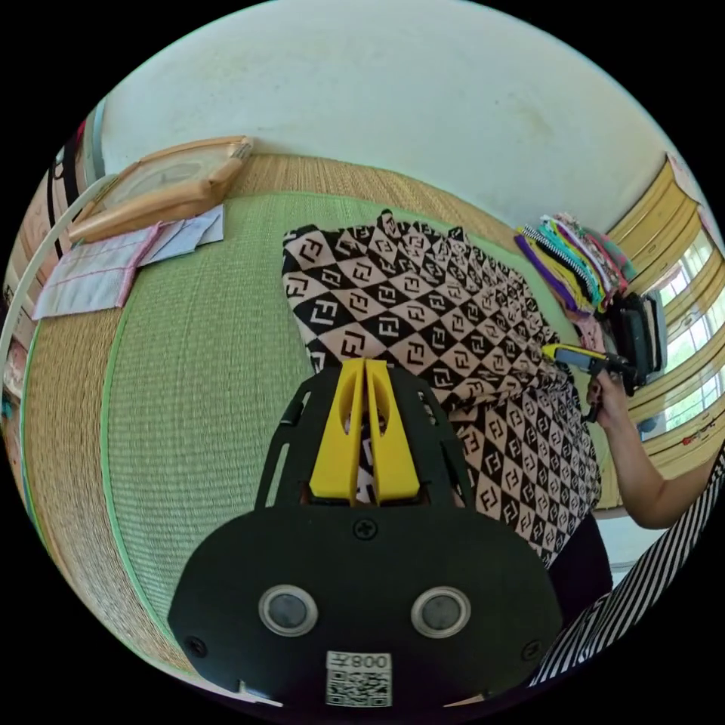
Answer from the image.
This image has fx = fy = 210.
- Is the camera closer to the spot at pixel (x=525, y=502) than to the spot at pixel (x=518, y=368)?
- yes
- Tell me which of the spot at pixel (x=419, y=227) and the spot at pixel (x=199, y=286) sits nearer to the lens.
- the spot at pixel (x=199, y=286)
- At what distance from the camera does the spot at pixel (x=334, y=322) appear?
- 8 inches
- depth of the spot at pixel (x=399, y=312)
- 10 inches
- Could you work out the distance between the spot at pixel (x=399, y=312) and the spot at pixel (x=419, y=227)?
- 10 inches
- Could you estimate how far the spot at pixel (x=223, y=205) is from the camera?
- 11 inches
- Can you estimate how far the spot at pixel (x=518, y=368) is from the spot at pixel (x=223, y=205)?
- 24 inches
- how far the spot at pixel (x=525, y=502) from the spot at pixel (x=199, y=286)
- 21 inches
